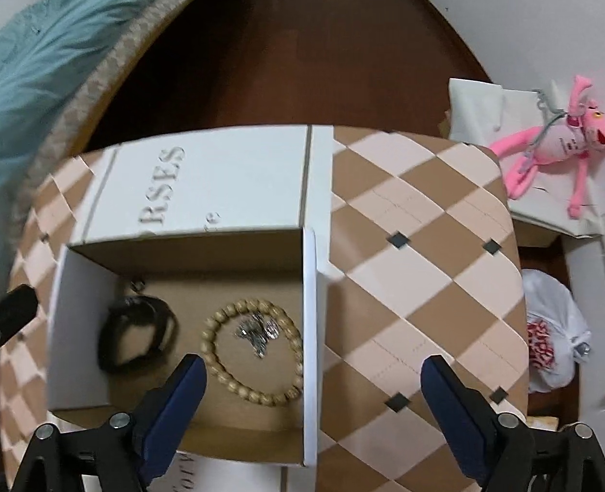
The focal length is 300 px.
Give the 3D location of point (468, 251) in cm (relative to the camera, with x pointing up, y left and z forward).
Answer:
(-0.2, -13.4, 21.4)

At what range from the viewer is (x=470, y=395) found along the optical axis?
7.2 cm

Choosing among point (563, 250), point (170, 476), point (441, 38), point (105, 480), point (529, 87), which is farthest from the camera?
point (441, 38)

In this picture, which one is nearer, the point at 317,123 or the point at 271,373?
the point at 271,373

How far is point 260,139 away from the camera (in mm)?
273

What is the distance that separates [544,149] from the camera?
483 mm

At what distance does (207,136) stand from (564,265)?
33.38 inches

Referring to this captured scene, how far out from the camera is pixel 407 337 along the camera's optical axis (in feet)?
0.637

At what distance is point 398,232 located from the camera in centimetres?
22.5

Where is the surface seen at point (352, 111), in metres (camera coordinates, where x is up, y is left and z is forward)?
(0.434, -0.156, 0.880)

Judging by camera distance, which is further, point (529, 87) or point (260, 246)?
point (529, 87)

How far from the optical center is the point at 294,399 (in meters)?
0.182

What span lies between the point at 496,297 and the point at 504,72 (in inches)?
39.92

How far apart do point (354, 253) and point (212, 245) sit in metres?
0.105

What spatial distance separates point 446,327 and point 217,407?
6.96 inches

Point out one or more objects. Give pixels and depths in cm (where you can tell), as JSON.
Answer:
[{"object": "round checkered table", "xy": [412, 249], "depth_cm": 21.9}, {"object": "white plastic bag", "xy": [552, 340], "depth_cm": 39.8}, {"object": "pink plush toy", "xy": [556, 142]}, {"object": "open cardboard box", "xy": [73, 316], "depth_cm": 16.4}, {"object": "black band", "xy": [135, 331]}, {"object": "wooden bead bracelet", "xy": [251, 353]}]

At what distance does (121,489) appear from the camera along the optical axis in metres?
0.040

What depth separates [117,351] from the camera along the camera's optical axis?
0.202 metres
